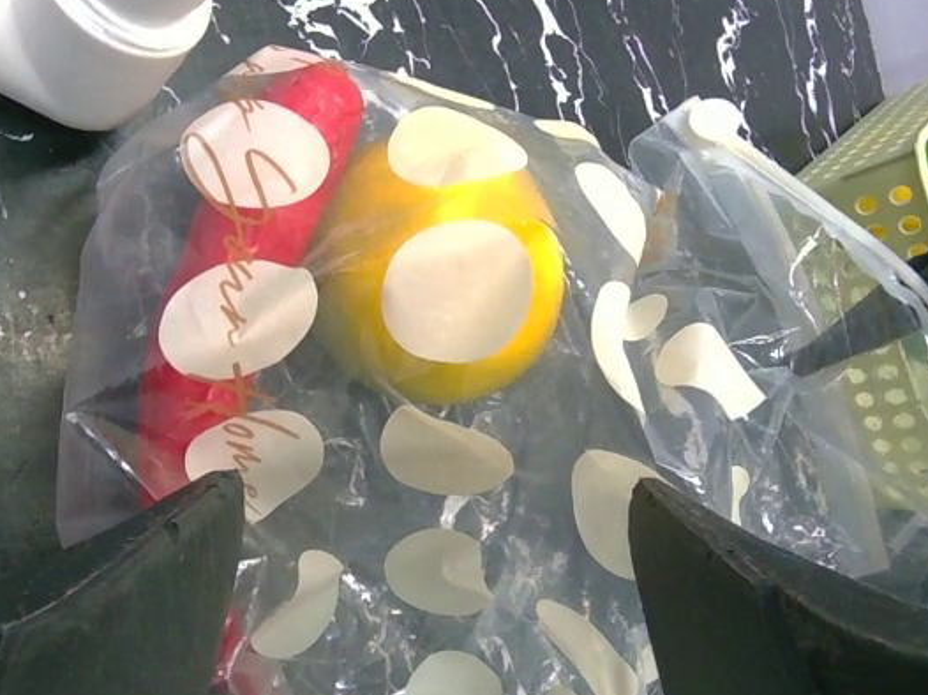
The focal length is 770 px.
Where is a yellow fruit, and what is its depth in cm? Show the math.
Pixel: (434, 263)
Edges: (311, 255), (562, 303)
Apparent size = √((562 − 311)² + (303 − 255)²) = 256 px
Physical size ≈ 4.7 cm
Depth = focal length × physical size / apparent size = 770 × 4.7 / 256 = 14.1 cm
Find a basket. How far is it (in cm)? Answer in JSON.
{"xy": [872, 177], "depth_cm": 35.3}
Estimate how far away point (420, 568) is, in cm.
16.6
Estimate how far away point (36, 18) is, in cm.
14.3
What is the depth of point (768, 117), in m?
0.43
